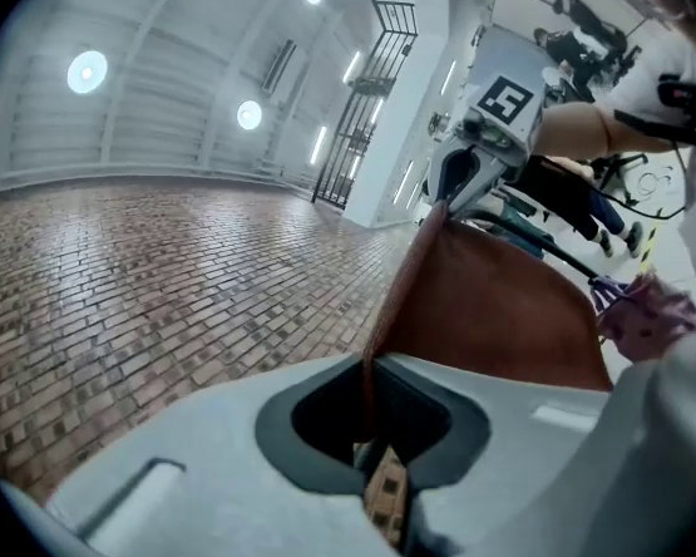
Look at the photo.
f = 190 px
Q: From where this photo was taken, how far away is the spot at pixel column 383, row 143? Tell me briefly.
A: The camera sees the spot at pixel column 383, row 143 at a depth of 286.7 centimetres.
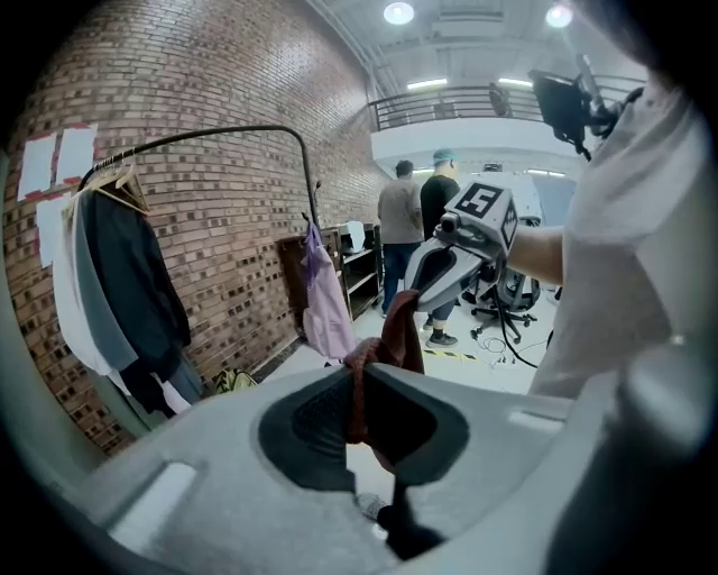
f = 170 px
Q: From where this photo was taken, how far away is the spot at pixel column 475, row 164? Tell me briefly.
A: The camera sees the spot at pixel column 475, row 164 at a depth of 271.8 centimetres.
